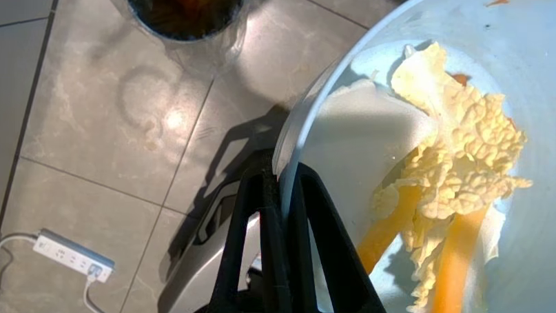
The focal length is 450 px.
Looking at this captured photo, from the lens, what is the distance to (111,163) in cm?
111.5

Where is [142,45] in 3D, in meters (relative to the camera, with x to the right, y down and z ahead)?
(-0.310, -0.253, 1.031)

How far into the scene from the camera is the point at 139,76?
105.5cm

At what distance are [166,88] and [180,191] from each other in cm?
27.1

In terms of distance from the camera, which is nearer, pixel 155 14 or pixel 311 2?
pixel 155 14

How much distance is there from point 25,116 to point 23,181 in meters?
0.17

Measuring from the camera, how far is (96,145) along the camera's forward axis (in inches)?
43.11

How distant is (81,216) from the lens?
45.48 inches

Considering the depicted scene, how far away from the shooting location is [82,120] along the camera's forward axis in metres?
1.07

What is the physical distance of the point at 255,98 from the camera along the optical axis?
3.655 ft

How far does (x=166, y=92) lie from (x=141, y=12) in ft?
1.09

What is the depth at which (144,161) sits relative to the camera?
112.7 cm

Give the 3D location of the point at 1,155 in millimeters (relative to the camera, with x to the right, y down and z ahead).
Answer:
(-569, -4, 886)

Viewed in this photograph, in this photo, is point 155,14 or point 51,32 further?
point 51,32

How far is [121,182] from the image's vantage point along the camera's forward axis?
3.731ft

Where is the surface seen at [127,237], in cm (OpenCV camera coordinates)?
(-41.2, 22.1, 119.3)

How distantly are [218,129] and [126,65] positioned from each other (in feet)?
0.86

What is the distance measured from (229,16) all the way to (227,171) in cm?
47.3

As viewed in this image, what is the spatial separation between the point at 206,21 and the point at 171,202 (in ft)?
1.59

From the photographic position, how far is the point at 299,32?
107.6 cm

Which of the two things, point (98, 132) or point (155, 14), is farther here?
point (98, 132)
